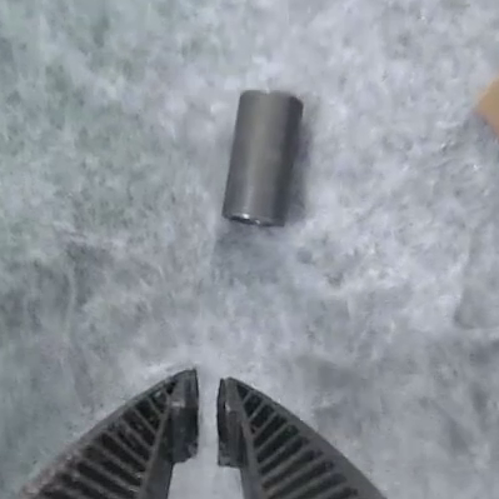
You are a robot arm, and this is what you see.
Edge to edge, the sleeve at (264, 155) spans 1.9 centimeters.
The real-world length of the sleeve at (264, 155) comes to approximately 3.7 centimeters.
